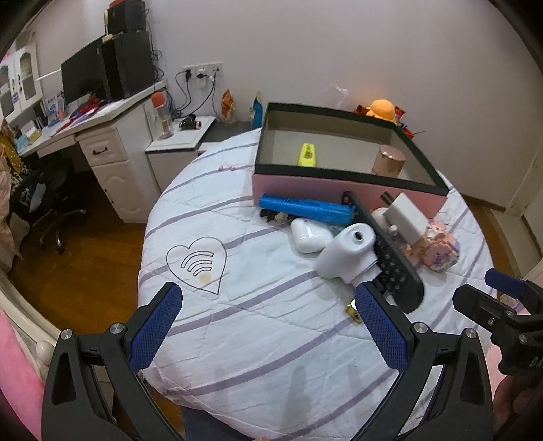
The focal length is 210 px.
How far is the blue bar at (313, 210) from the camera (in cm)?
23.2
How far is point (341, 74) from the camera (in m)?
0.89
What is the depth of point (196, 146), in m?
0.93
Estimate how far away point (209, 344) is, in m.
0.15
